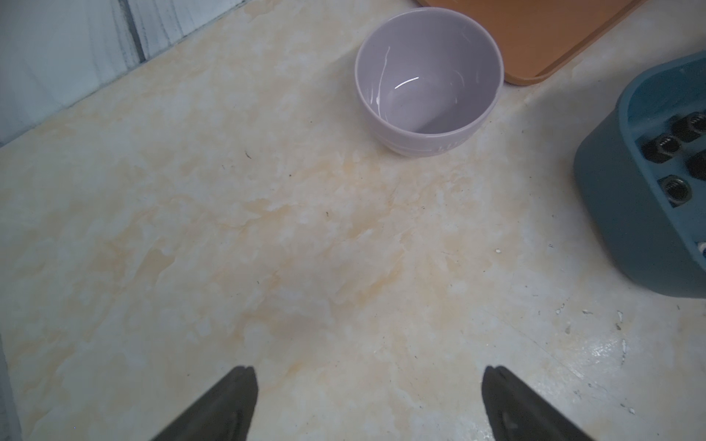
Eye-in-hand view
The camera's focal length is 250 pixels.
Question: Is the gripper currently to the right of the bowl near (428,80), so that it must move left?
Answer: no

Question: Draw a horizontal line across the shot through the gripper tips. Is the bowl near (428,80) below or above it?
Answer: above

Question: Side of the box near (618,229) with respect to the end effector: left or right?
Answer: right

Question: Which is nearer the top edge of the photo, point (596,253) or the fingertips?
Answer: point (596,253)

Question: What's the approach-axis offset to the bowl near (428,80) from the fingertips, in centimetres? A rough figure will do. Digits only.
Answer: 20

